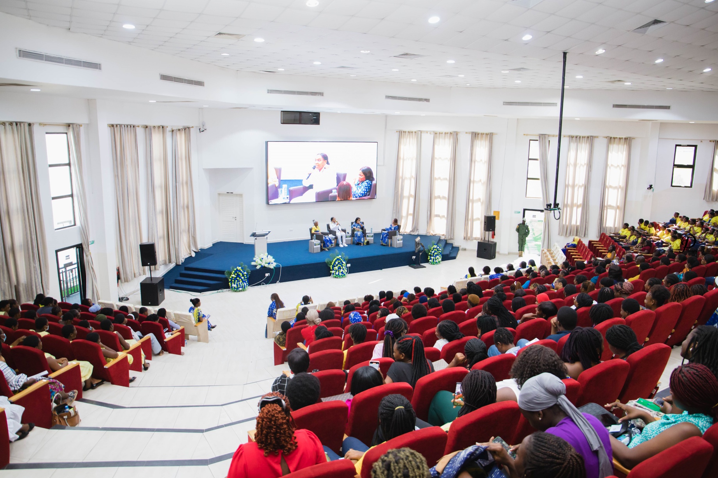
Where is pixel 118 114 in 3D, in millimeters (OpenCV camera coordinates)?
(-6110, -3173, 11751)

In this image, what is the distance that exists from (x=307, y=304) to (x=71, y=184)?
623 cm

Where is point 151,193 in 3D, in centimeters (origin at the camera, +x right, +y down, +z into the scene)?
(-585, -128, 1305)

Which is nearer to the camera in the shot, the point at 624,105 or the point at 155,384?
the point at 155,384

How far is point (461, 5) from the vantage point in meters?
5.97

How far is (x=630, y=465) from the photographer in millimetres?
2363

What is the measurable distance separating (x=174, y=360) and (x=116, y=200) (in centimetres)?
601

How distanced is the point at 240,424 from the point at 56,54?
707 centimetres

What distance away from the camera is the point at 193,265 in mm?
13794

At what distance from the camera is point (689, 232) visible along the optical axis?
12584mm

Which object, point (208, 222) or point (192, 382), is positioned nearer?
point (192, 382)

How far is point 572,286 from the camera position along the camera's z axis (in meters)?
6.89

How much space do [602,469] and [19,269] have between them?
1045 cm

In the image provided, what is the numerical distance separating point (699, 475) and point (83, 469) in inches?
154

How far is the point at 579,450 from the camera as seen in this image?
2187 millimetres

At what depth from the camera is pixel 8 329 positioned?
5.85m

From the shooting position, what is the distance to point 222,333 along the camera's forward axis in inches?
406

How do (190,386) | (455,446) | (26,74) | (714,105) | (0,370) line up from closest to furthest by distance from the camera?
(455,446), (0,370), (190,386), (26,74), (714,105)

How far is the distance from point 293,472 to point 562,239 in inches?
669

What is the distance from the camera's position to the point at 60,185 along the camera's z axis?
10404mm

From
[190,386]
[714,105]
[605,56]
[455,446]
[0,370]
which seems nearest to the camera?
[455,446]

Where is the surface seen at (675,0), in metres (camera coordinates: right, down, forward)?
(3.74, -2.83, 5.45)

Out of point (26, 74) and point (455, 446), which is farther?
point (26, 74)
